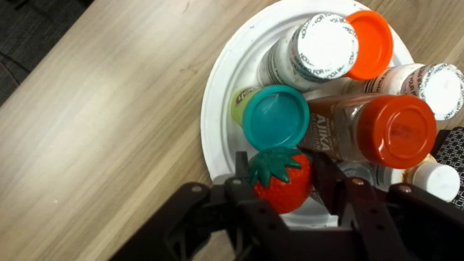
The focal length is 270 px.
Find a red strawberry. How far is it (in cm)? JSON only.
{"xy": [279, 165], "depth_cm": 15.7}
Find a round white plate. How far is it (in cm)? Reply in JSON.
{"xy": [232, 76], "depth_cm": 21.6}
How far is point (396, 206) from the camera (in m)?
0.114
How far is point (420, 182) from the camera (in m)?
0.183
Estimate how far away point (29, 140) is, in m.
0.207
